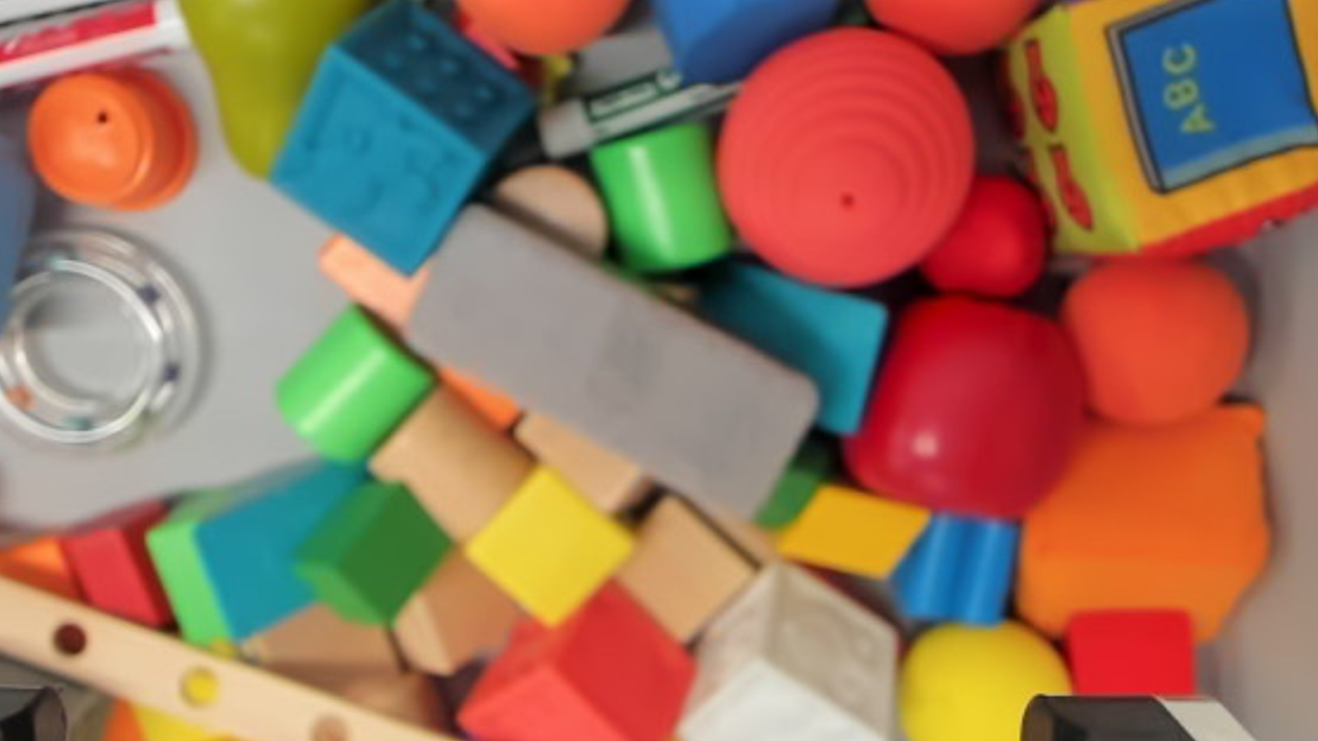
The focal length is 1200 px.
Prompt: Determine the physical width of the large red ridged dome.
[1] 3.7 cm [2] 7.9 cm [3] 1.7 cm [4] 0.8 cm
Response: 2

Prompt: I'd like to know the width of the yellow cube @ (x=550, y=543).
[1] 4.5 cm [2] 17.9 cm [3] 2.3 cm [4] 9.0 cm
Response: 1

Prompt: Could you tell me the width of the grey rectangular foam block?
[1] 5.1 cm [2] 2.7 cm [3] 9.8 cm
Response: 1

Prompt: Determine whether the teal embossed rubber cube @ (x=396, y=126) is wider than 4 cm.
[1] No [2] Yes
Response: 2

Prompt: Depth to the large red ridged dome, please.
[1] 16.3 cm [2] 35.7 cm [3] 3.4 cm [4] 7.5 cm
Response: 2

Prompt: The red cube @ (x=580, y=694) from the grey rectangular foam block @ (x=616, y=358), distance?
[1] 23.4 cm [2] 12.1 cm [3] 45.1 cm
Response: 2

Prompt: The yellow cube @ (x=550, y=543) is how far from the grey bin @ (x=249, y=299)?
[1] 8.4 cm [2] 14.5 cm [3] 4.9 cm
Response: 2

